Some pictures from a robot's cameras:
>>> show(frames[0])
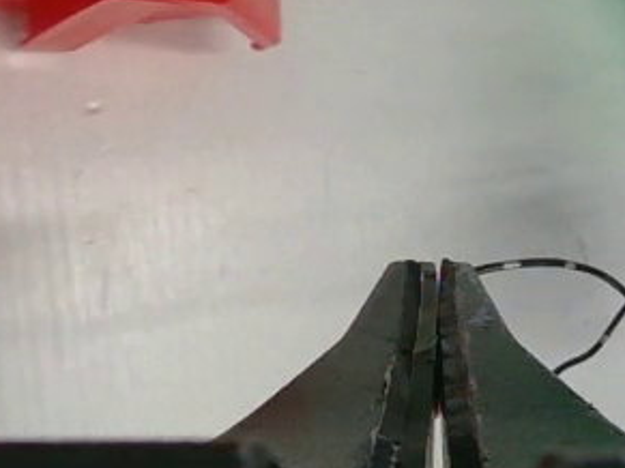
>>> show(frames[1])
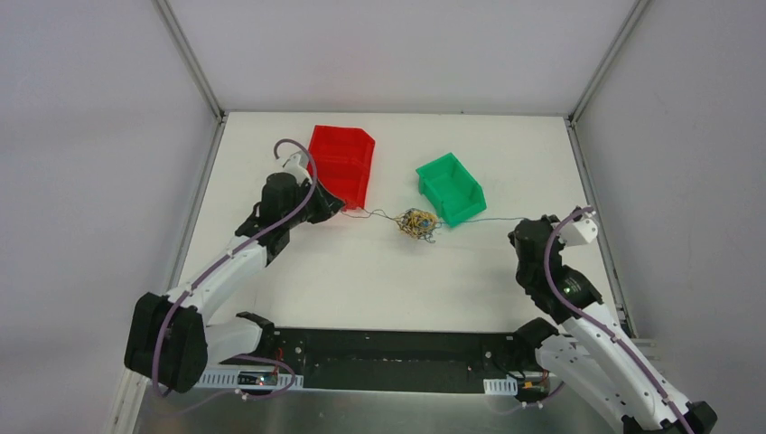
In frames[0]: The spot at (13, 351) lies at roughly 0.26 m from the camera.
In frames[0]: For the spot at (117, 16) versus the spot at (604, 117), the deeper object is the spot at (604, 117).
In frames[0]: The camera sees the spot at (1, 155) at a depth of 0.26 m.
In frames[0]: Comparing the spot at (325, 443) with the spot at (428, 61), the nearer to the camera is the spot at (325, 443).
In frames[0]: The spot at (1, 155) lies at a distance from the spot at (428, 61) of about 0.15 m.
